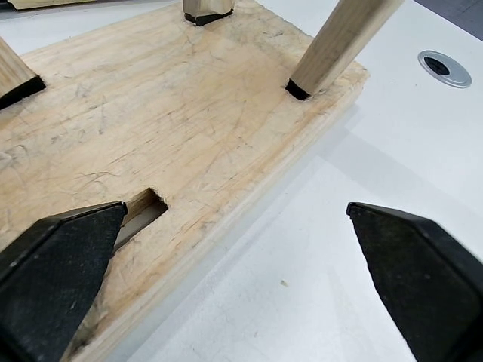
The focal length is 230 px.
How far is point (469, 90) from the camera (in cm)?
22.3
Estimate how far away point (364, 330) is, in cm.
11.4
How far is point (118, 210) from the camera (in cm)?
8.9
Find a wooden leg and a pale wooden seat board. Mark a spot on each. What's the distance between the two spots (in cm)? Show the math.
Wooden leg: at (355, 22), depth ~ 11.6 cm
Pale wooden seat board: at (167, 105), depth ~ 13.7 cm
Offset across the image ~ 10.8 cm
Depth offset = 13.7 - 11.6 = 2.1 cm
Distance = sqrt(offset across the image**2 + depth offset**2) = sqrt(10.8**2 + 2.1**2) = 11.0 cm
